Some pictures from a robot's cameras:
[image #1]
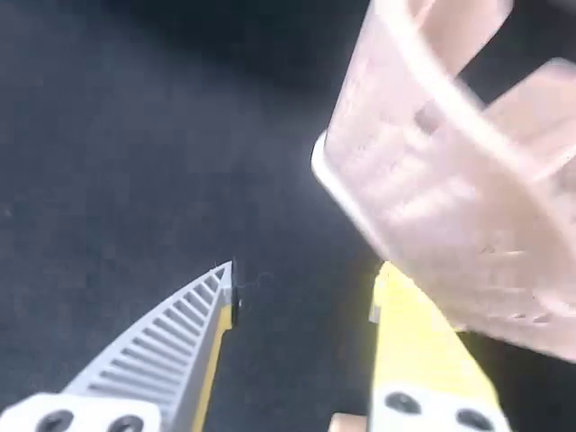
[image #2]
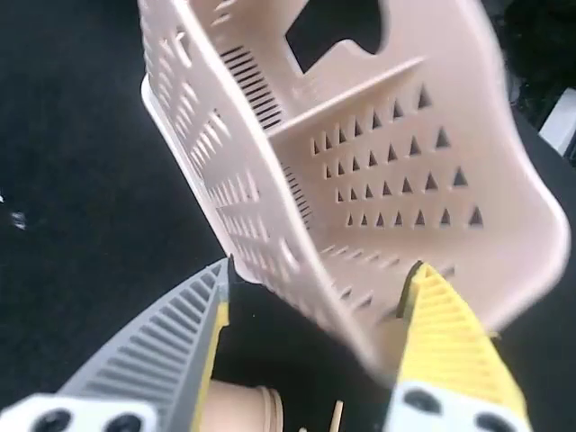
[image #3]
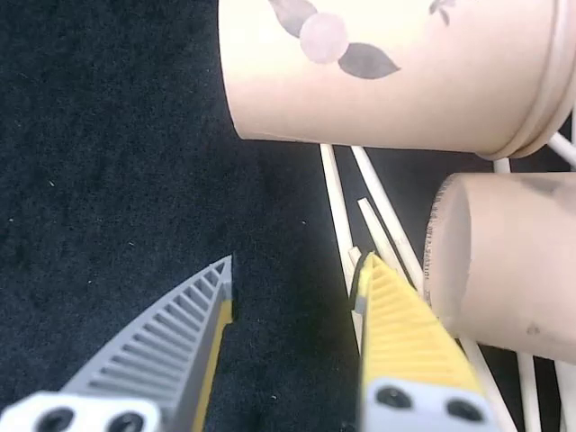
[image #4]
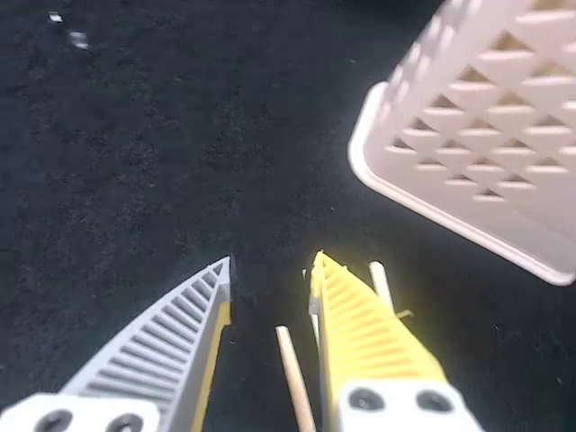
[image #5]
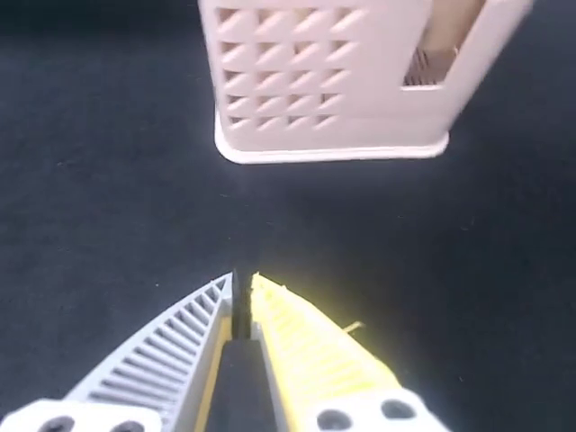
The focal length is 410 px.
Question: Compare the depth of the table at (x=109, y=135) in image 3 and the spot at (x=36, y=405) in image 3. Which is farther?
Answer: The table at (x=109, y=135) in image 3.

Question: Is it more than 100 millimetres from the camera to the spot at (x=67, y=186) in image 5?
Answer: Yes.

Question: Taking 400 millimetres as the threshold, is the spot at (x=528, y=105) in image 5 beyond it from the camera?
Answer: No.

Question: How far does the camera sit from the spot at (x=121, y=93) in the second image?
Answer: 239 millimetres.

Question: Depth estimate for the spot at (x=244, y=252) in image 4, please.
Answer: 181 millimetres.

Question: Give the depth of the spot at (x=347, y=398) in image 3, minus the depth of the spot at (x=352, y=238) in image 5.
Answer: -68 millimetres.

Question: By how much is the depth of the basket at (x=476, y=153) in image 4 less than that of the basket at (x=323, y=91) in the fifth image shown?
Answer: 35 millimetres.

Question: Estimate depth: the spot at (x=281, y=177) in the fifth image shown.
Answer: 246 millimetres.

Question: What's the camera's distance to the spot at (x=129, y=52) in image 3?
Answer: 172 millimetres.

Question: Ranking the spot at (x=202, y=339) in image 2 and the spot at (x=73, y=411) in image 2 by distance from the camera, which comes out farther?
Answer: The spot at (x=202, y=339) in image 2.

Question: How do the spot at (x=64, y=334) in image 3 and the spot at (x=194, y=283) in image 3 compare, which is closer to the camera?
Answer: The spot at (x=194, y=283) in image 3.

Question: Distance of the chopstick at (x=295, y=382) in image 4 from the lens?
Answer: 165 millimetres.

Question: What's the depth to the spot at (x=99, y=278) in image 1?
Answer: 239 millimetres.

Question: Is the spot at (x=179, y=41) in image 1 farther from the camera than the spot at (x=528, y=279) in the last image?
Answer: Yes.

